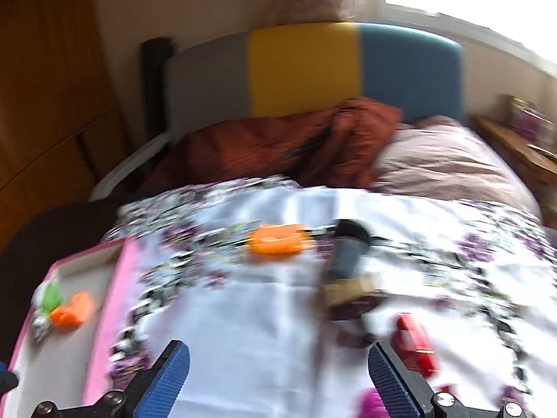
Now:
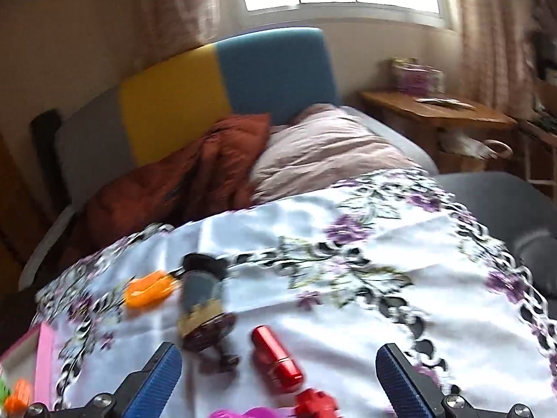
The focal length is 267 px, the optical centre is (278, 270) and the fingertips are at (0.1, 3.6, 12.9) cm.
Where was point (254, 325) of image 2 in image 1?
[392, 310]
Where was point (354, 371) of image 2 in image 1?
[473, 379]
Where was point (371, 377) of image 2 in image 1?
[484, 388]
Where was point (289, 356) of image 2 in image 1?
[433, 349]
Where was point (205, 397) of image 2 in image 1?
[336, 369]
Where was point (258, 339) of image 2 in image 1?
[401, 325]
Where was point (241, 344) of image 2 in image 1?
[381, 325]
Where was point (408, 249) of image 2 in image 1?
[519, 284]
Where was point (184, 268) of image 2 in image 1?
[331, 230]
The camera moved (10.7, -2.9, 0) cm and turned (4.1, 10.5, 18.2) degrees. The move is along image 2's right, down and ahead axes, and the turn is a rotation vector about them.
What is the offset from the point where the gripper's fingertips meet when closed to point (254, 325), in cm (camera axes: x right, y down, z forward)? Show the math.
Same point in image 1: (392, 310)
Lens distortion: too large to triangulate
Depth by eye ≈ 27.7 cm
Right of the camera = (x - centre x) * depth / focal length = (254 - 278) * 27.7 / 267 = -2.5 cm
Down from the camera = (y - centre y) * depth / focal length = (325 - 270) * 27.7 / 267 = 5.7 cm
From the fingertips = (right, down, depth) - fingertips = (-2.5, 5.7, 27.7) - (0.1, 3.6, 12.9) = (-2.6, 2.1, 14.8) cm
Between the fingers? no
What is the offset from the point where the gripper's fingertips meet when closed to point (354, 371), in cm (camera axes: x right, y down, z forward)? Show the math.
Same point in image 1: (473, 379)
Lens distortion: too large to triangulate
Depth by eye ≈ 22.1 cm
Right of the camera ≈ 6.8 cm
Down from the camera ≈ 9.1 cm
From the fingertips = (right, down, depth) - fingertips = (6.8, 9.1, 22.1) - (0.1, 3.6, 12.9) = (6.7, 5.5, 9.2) cm
Between the fingers? no
